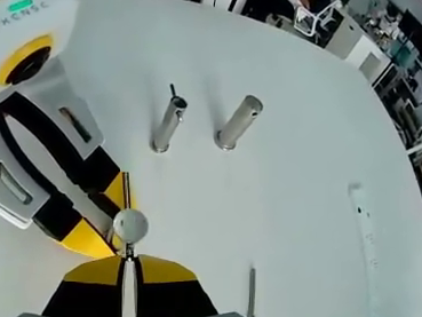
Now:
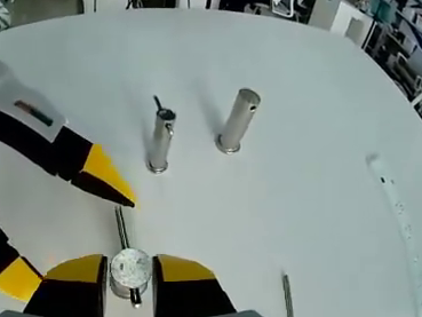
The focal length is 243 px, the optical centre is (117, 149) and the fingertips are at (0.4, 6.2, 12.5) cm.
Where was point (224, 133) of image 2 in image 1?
[224, 130]
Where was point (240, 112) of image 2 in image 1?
[242, 116]
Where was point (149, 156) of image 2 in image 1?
[153, 135]
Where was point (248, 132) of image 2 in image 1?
[246, 134]
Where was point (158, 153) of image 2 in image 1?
[163, 135]
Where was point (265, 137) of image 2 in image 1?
[261, 142]
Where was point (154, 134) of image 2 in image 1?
[164, 118]
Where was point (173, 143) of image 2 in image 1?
[178, 129]
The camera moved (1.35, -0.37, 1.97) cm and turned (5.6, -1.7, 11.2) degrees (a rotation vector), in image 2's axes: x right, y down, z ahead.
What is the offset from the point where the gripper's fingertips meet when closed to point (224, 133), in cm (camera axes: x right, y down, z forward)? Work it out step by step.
In image 1: (224, 130)
Lens distortion: small
Corrected for the turn = (224, 130) rotated by (-5.6, 1.7, -11.2) degrees = (228, 132)
Disparity in x = 228 - 224 = 4 px, too small to triangulate
Depth ~ 21.0 cm
Right of the camera ~ 10.0 cm
Down from the camera ~ -1.5 cm
Offset = (right, down, depth) - fingertips = (10.0, -1.5, 21.0) - (0.4, 6.2, 12.5) = (9.6, -7.7, 8.5) cm
Would closing now pinch that exact spot? no
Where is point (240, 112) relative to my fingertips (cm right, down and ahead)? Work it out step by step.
In image 1: (242, 116)
Lens distortion: too large to triangulate
Depth ~ 18.0 cm
Right of the camera ~ 10.1 cm
Down from the camera ~ -3.0 cm
Offset = (right, down, depth) - fingertips = (10.1, -3.0, 18.0) - (0.4, 6.2, 12.5) = (9.7, -9.2, 5.5) cm
Would closing now pinch that exact spot? no
